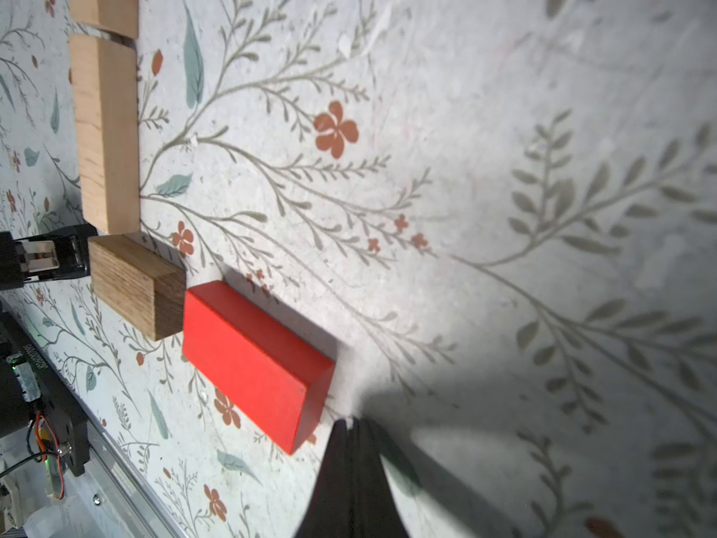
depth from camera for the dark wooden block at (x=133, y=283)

Maybe 5.2 inches.

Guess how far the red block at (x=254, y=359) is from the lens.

The depth is 3.9 inches.

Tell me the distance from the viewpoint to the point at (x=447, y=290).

Somewhere near 3.1 inches.

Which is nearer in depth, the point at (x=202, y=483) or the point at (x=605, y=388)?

The point at (x=605, y=388) is in front.

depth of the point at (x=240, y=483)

Looks like 5.8 inches.

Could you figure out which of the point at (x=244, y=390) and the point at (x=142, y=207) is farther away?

That would be the point at (x=142, y=207).

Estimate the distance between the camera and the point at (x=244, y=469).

I'd estimate 5.7 inches.

